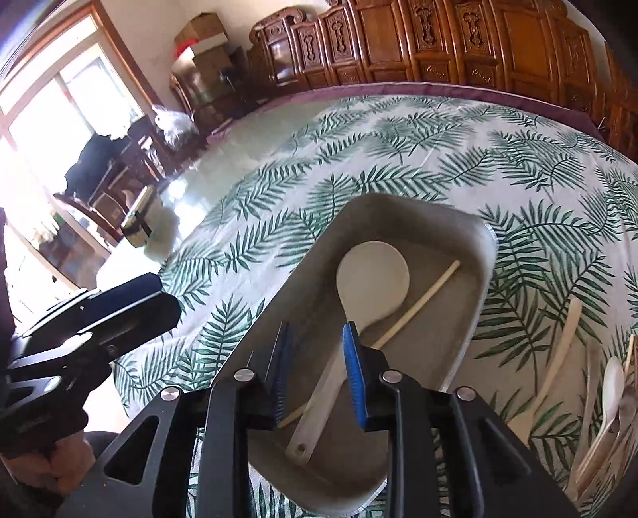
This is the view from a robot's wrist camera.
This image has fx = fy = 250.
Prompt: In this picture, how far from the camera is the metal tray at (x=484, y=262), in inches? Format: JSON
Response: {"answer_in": 5.8}

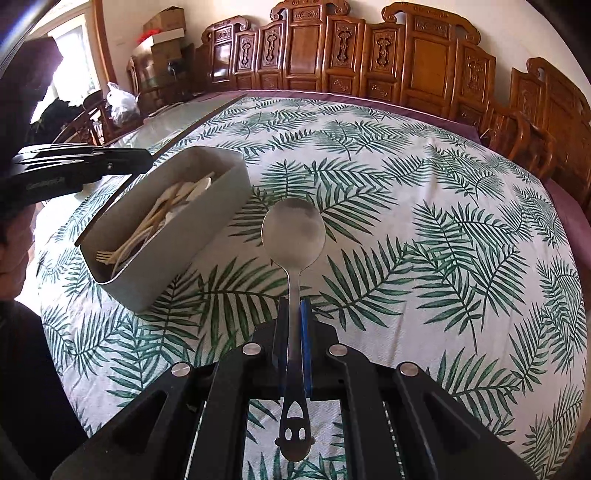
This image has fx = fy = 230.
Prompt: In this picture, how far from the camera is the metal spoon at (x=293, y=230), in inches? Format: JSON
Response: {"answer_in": 5.7}

